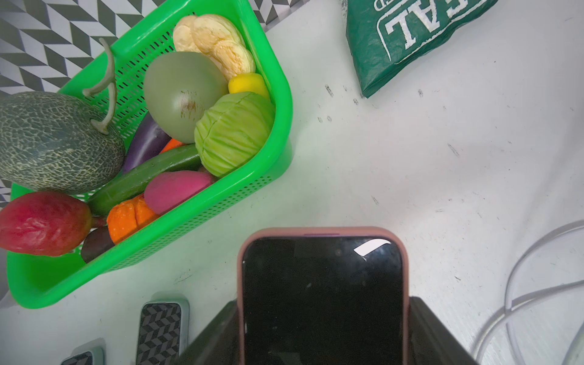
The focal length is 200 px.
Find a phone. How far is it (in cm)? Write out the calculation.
Position in the image: (323, 298)
Opposite edges: (237, 297), (408, 295)
Size in the image = √((408 − 237)² + (297 − 295)²) = 171 px
Actual size ≈ 6.8 cm
Depth = focal length × actual size ÷ size in the image = 200 × 6.8 ÷ 171 = 8.0 cm
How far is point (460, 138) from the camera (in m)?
0.222
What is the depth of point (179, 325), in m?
0.260
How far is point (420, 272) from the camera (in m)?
0.206
